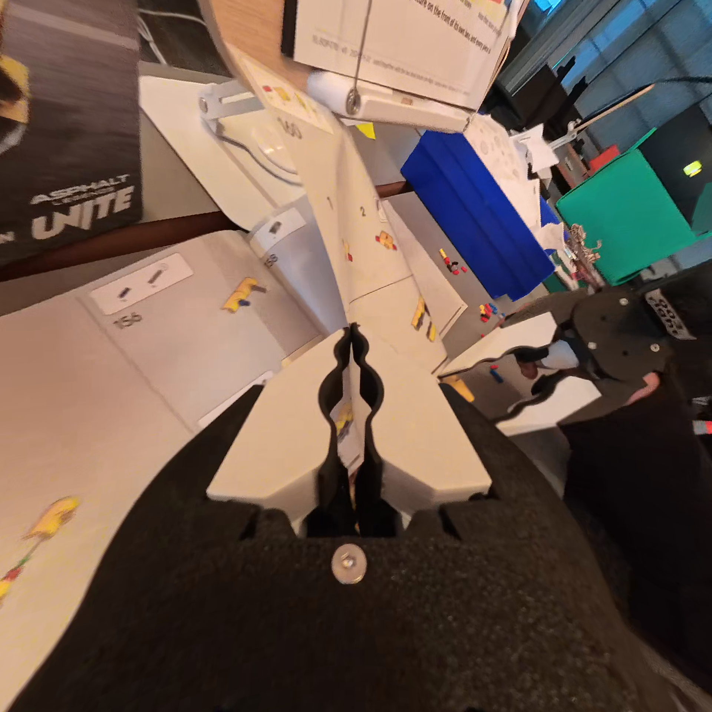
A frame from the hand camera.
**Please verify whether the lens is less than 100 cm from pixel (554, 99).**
No.

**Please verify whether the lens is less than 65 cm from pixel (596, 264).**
No.

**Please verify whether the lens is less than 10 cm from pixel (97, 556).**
No.

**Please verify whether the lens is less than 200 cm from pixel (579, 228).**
Yes.

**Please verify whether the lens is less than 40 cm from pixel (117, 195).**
Yes.

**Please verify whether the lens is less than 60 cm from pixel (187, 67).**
No.

